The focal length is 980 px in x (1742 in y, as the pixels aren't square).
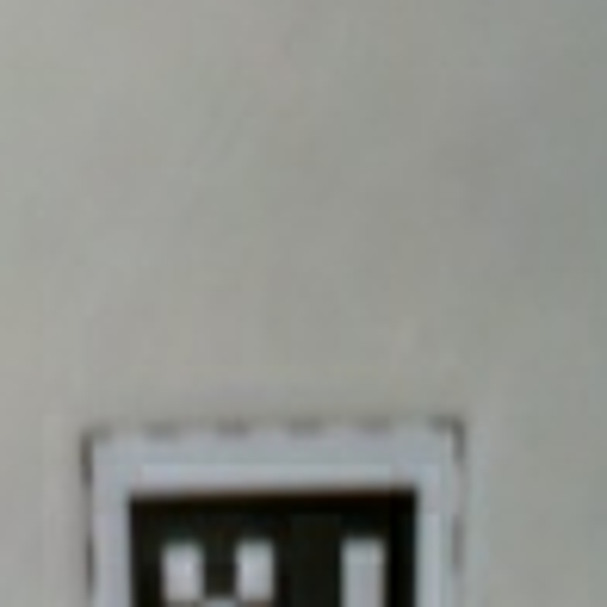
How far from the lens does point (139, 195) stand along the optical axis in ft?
0.206

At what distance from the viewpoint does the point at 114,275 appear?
64 mm

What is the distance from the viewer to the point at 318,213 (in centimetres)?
6.4

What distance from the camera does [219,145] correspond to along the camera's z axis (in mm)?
63

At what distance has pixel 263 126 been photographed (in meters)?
0.063

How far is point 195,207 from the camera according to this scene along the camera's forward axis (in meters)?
0.063
